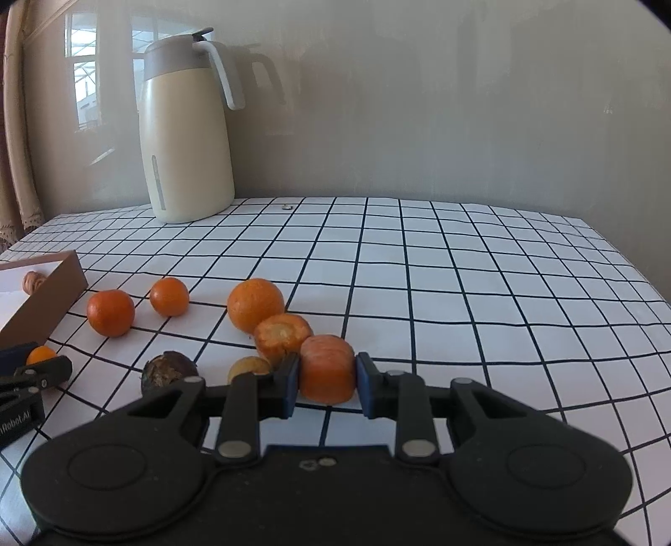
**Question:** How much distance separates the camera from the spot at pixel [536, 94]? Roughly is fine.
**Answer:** Somewhere near 13in.

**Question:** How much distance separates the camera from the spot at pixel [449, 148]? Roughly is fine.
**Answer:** Somewhere near 16in.

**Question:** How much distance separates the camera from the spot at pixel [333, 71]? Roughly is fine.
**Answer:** Somewhere near 15in.

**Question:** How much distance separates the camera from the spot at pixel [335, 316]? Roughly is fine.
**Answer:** Somewhere near 9in.

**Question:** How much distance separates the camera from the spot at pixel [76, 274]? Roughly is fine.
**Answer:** Somewhere near 10in.

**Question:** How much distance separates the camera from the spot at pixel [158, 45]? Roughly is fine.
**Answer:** Somewhere near 11in.

